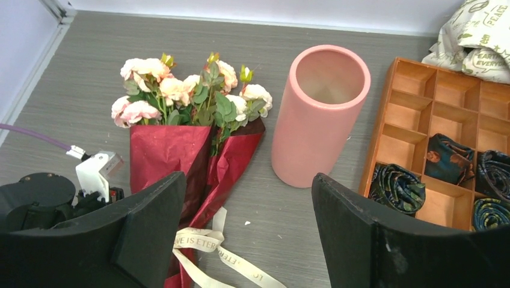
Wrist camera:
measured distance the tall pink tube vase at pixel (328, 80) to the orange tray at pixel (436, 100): 33.2 centimetres
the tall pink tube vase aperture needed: 9.1 centimetres
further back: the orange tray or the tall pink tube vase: the orange tray
